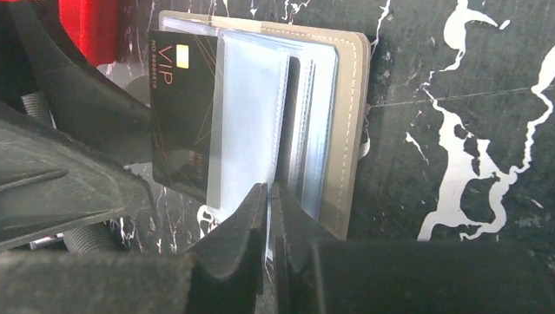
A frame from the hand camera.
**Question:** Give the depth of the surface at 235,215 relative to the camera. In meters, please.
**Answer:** The surface at 235,215 sits about 0.104m away.

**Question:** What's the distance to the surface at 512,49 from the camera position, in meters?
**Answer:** About 0.093m.

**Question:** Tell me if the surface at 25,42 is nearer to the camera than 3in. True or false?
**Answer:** False

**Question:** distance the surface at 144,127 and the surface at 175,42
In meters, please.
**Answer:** Somewhere around 0.049m.

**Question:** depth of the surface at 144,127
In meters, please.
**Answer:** Roughly 0.197m from the viewpoint.

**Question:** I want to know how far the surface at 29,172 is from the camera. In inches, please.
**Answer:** Roughly 5.7in from the viewpoint.

